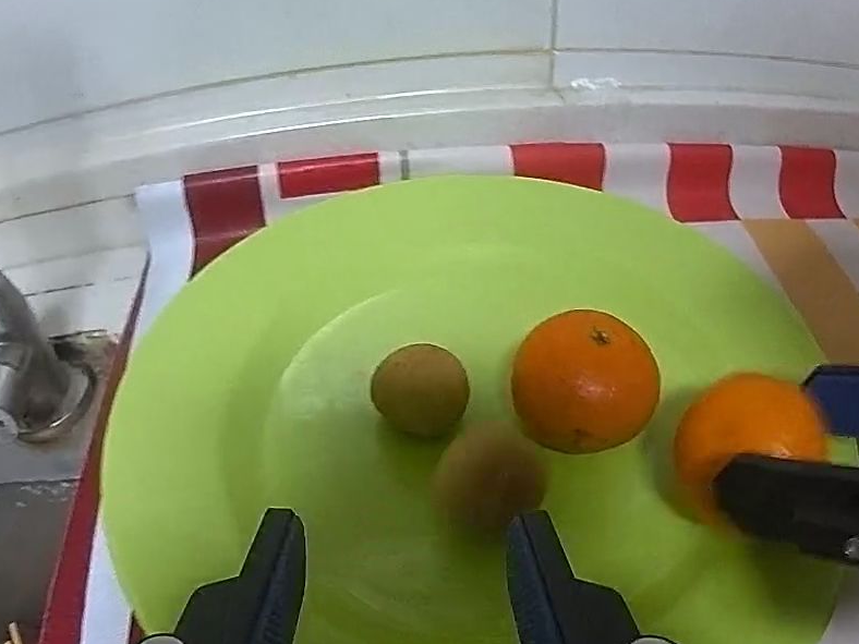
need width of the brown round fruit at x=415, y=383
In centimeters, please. 2.6
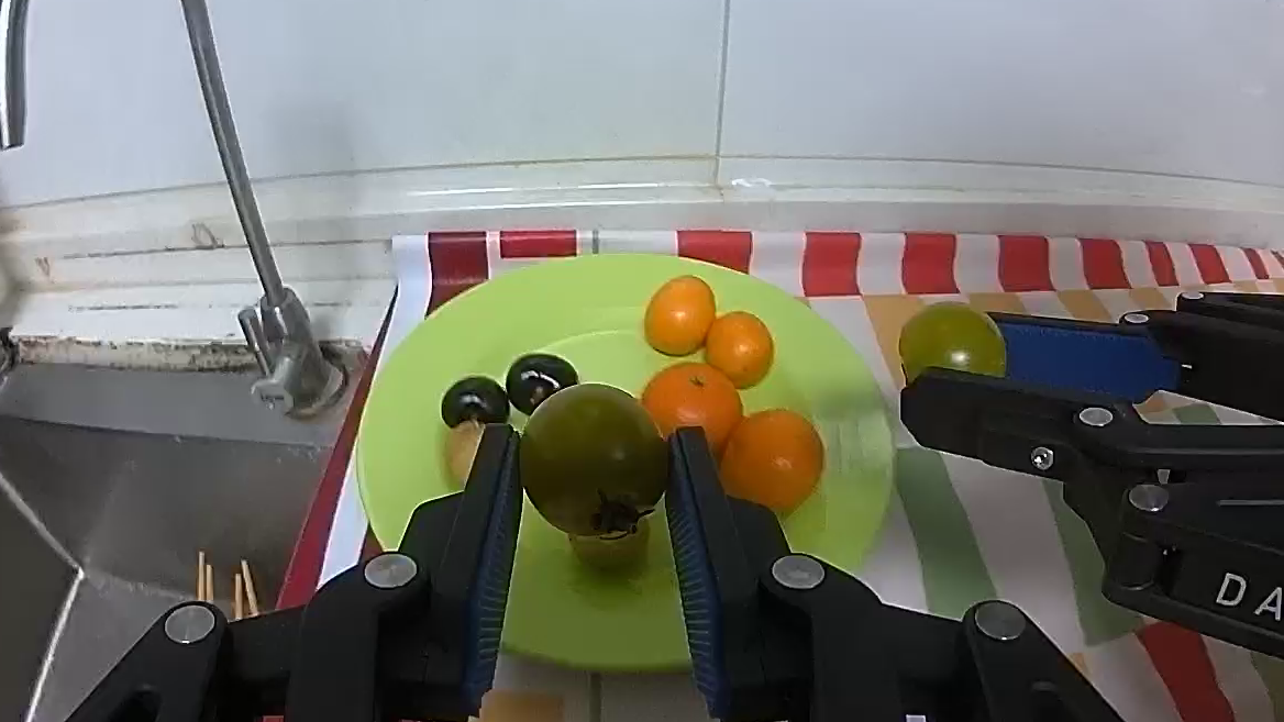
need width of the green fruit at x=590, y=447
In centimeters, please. 2.6
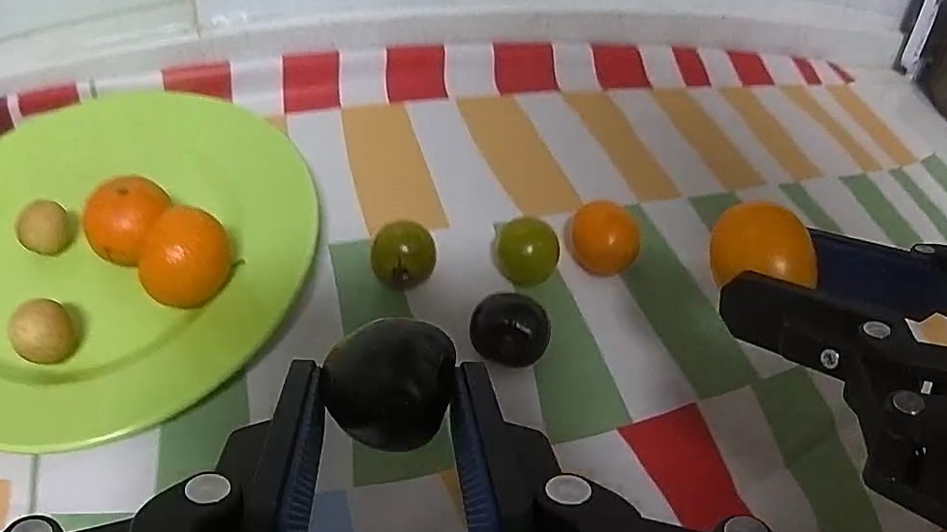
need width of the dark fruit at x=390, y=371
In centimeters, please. 2.5
